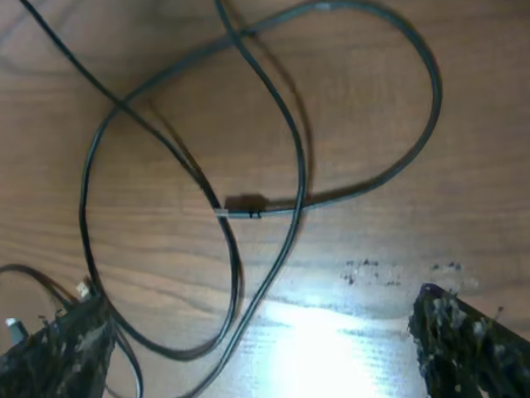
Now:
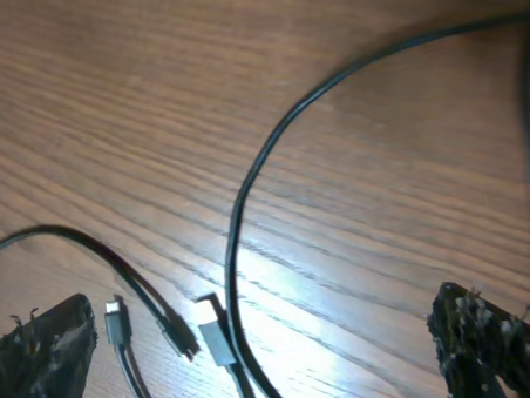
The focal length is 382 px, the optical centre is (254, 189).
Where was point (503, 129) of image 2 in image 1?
[180, 131]
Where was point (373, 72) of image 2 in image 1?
[119, 123]
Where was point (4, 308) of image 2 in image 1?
out of view
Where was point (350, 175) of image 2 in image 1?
[126, 181]
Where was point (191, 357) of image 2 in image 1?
hidden
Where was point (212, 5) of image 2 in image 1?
[45, 114]
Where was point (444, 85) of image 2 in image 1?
[149, 118]
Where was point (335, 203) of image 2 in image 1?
[125, 200]
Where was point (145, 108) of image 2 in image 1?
[31, 179]
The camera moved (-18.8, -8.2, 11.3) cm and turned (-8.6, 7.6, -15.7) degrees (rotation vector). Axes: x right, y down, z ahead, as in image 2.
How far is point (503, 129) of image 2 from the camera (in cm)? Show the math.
In image 1: (180, 131)
Lens distortion: small
Without the rotation = (180, 131) rotated by (8.6, -7.6, 15.7) degrees = (151, 41)
Disparity in x = 151 - 503 = -352 px
Pixels from centre = 151 - 254 = -103 px
Depth = (focal length * move right - pixels from centre * move ahead) / disparity = (382 * (-18.8) - (-103) * 11.3) / (-352) = (-7181.6 - (-1163.9)) / (-352) = -6017.7 / (-352) = 17.1 cm
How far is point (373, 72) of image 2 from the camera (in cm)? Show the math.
In image 1: (119, 123)
Lens distortion: small
Without the rotation = (119, 123) rotated by (8.6, -7.6, 15.7) degrees = (86, 11)
Disparity in x = 86 - 373 = -287 px
Pixels from centre = 86 - 254 = -168 px
Depth = (focal length * move right - pixels from centre * move ahead) / disparity = (382 * (-18.8) - (-168) * 11.3) / (-287) = (-7181.6 - (-1898.4)) / (-287) = -5283.2 / (-287) = 18.4 cm
